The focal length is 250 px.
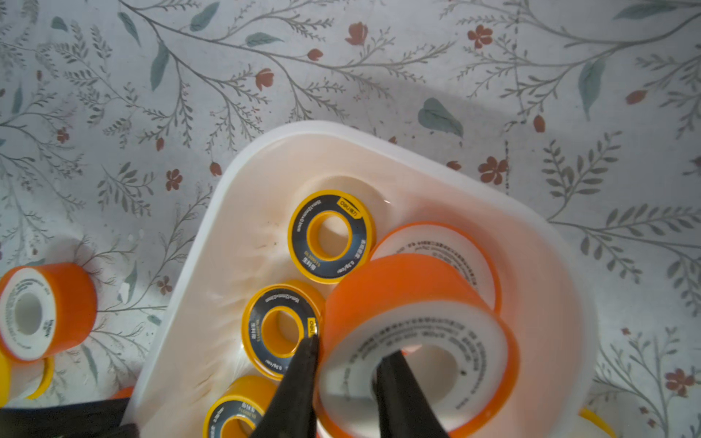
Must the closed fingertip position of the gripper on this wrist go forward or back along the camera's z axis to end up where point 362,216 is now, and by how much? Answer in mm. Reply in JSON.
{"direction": "forward", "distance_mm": 53}

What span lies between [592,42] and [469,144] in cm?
8.8

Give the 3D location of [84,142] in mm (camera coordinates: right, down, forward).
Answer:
(-236, -60, 220)

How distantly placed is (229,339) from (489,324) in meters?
0.17

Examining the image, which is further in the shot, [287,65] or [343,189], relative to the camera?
[287,65]

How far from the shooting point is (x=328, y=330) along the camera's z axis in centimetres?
8.2

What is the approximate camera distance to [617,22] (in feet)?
0.47

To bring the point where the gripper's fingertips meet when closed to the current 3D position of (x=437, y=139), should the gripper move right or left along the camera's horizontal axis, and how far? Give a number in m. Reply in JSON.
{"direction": "right", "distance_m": 0.059}

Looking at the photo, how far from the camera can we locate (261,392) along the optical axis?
6.50 inches

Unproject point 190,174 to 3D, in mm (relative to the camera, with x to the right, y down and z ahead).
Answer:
(-127, -30, 199)

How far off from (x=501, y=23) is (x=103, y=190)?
1.088 feet

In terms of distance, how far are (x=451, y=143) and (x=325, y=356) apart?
0.14 m

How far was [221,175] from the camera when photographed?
0.19 meters

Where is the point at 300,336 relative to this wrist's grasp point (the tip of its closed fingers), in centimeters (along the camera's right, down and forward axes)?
(-2.9, 2.0, 5.6)

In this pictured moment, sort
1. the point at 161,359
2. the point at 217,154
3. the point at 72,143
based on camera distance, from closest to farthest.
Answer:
the point at 161,359
the point at 217,154
the point at 72,143

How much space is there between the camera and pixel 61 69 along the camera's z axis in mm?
228

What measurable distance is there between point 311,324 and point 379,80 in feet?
0.52

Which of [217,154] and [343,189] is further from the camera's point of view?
[217,154]

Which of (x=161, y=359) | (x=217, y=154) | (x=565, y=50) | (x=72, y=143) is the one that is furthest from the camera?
(x=72, y=143)

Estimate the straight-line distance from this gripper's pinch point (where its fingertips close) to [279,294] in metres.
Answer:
0.07

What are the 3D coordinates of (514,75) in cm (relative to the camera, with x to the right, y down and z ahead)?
(10.5, -8.1, 15.4)

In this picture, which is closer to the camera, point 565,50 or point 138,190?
point 565,50

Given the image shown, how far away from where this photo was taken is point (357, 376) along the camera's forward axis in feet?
0.25

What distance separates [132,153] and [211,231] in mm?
159

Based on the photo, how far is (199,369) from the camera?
0.16 m

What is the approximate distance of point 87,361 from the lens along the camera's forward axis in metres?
0.21

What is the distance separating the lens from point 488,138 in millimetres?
155
